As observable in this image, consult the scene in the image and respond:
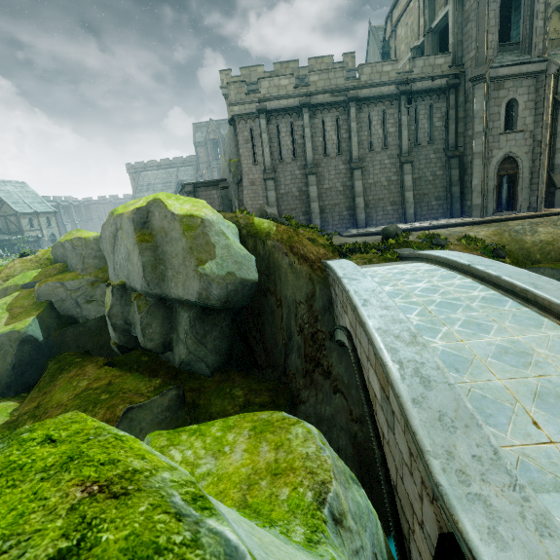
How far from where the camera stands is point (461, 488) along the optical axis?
2.69 m

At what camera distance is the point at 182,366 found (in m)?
11.7

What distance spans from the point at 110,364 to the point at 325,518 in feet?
41.6

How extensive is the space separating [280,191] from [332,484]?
21.7 metres

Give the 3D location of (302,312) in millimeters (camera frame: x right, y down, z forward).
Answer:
(869, 1212, 11992)

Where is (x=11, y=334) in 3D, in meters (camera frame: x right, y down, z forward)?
(-11.55, 2.32, 13.56)

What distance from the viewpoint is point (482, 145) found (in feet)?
62.8

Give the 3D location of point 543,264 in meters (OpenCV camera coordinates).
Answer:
(11.38, -0.70, 13.31)

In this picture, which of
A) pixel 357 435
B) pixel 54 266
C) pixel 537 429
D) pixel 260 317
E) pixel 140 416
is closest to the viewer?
pixel 537 429

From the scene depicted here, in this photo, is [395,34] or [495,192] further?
[395,34]

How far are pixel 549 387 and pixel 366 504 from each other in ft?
8.99

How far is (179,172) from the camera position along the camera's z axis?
70048 mm

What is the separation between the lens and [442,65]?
66.3 feet

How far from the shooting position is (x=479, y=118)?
18882mm

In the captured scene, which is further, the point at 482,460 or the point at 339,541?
the point at 482,460

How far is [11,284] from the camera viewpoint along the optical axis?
17.9 m

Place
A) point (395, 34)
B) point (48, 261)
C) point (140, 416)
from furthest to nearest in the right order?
point (395, 34), point (48, 261), point (140, 416)

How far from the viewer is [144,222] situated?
35.2 feet

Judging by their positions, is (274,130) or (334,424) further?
(274,130)

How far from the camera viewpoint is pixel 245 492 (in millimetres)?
2525

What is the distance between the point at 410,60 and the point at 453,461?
2502 centimetres

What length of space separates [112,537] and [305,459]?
7.36 feet

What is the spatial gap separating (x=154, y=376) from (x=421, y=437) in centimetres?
1141
